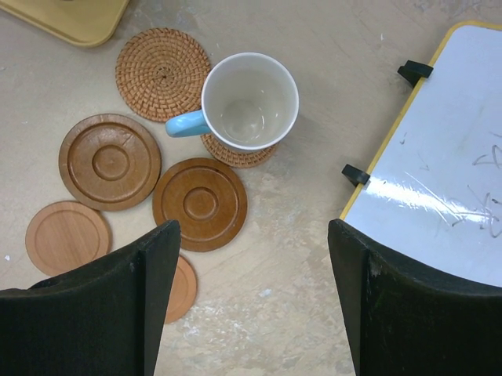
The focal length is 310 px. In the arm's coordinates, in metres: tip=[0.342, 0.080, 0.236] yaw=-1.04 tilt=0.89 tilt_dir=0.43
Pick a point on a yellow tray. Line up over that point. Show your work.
Yellow tray: pixel (82, 23)
Where the gripper would land: (232, 204)
Error right in the picture ≈ -0.167 m
Error up in the picture ≈ 0.205 m
Picture right, in the arm's axes = (cos(yaw), sin(yaw)) = (cos(-1.04), sin(-1.04)) = (0.506, -0.862)
Picture up, in the arm's axes = (-sin(yaw), cos(yaw)) = (0.862, 0.506)
Move = error right × picture right + error up × picture up = -0.167 × (0.506, -0.862) + 0.205 × (0.862, 0.506) = (0.092, 0.248) m
New position = tip + move = (0.342, 0.080) + (0.092, 0.248) = (0.434, 0.328) m
Distance to move = √(0.092² + 0.248²) = 0.265 m
Lined up before moving (within 0.02 m)? 0.265 ≥ 0.02, so no
